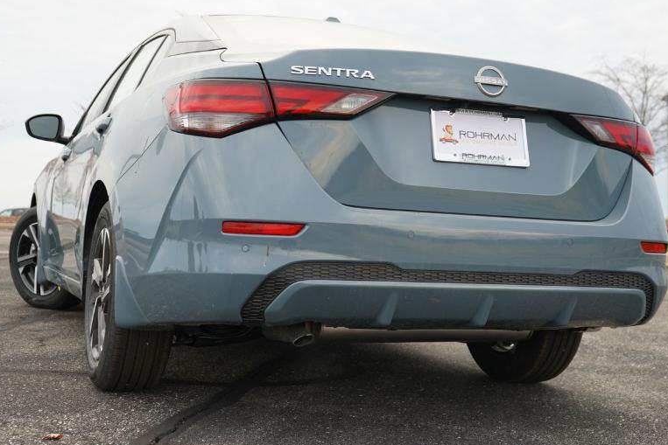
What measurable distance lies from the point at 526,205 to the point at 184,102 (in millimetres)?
1229

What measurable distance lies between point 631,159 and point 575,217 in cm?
42

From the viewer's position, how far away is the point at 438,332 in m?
3.03

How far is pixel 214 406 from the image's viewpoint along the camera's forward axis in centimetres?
324

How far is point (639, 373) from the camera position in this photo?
4.49 metres

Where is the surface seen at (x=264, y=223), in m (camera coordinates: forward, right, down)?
(2.55, -0.22, 0.00)

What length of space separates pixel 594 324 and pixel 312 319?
43.5 inches

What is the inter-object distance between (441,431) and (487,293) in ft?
2.13

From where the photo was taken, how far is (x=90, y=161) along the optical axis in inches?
153

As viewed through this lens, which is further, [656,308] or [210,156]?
[656,308]

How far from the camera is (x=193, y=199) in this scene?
262 cm

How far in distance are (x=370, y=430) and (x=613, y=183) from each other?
4.24 ft

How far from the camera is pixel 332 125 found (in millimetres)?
2649

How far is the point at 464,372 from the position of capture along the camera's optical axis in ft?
14.0

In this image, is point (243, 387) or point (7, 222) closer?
point (243, 387)

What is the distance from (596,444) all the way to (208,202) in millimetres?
1688

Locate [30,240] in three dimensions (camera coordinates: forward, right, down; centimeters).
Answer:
(607, -228, 14)

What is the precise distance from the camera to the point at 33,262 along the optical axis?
603cm

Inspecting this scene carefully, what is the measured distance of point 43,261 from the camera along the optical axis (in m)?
5.27

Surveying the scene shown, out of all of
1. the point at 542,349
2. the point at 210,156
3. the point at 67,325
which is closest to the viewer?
the point at 210,156

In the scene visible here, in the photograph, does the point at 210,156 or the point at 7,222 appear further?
the point at 7,222

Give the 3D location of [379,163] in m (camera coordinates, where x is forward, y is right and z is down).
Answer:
(2.68, 0.15, -0.19)

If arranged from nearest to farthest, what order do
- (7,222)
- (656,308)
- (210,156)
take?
(210,156), (656,308), (7,222)
